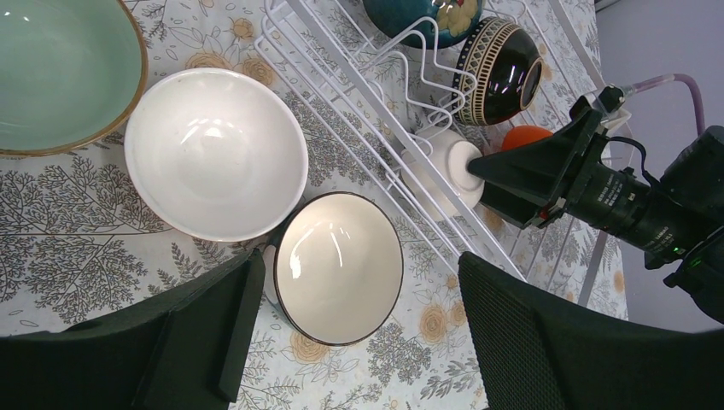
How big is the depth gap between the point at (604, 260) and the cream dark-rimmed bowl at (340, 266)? Depth difference is 0.295 meters.
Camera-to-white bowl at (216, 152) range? Somewhere near 0.284 meters.
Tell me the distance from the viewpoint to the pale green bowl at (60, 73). The depth is 0.241 meters.
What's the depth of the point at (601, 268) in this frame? Its depth is about 0.631 meters.
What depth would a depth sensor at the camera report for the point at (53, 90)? Approximately 0.236 meters.
